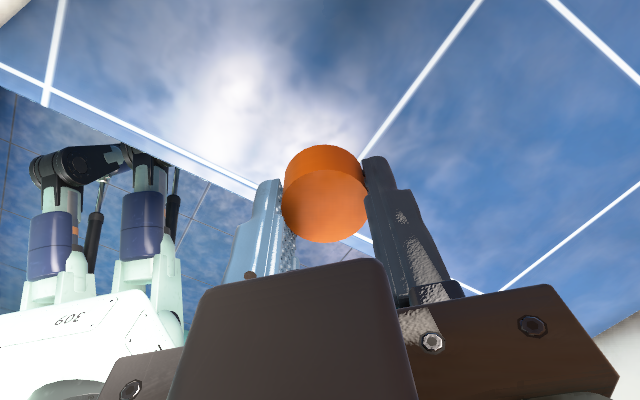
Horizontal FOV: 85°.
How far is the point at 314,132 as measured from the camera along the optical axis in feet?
0.793

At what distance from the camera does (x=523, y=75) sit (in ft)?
0.732

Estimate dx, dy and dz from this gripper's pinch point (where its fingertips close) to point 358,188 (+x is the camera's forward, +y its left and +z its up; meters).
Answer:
(-0.023, -0.012, 0.002)

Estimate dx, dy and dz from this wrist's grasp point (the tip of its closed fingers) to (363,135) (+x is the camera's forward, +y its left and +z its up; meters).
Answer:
(0.086, -0.027, 0.043)

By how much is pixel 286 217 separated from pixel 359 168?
1.45 inches

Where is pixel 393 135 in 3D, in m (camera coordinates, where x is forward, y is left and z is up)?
(0.244, -0.052, 0.045)

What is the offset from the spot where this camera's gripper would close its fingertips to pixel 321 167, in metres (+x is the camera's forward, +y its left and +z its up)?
(-0.026, 0.003, 0.010)

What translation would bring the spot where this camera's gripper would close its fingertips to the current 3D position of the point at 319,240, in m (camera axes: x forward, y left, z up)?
(-0.009, 0.003, -0.020)

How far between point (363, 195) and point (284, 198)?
0.031 meters

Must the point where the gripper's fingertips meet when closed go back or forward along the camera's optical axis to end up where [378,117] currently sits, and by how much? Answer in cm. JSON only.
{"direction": "forward", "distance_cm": 7.8}

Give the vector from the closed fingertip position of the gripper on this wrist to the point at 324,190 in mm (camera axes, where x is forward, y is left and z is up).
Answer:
(-23, 1, 1)

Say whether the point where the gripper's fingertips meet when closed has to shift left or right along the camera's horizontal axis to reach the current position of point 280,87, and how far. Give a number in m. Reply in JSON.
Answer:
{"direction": "left", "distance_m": 0.028}

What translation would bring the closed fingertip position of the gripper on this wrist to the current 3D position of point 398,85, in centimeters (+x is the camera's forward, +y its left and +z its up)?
(6.7, -4.8, 7.1)

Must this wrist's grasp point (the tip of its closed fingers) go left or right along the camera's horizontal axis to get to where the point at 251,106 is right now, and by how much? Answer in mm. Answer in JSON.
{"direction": "left", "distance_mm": 48}

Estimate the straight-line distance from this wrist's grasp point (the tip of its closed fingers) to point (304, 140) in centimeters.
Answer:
9.6

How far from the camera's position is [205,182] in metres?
1.212

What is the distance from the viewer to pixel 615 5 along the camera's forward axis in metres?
0.202

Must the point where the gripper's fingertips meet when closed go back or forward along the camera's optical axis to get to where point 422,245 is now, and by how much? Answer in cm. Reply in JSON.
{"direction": "back", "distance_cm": 6.0}

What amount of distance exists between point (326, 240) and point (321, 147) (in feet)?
0.130

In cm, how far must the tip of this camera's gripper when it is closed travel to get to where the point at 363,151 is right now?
10.2
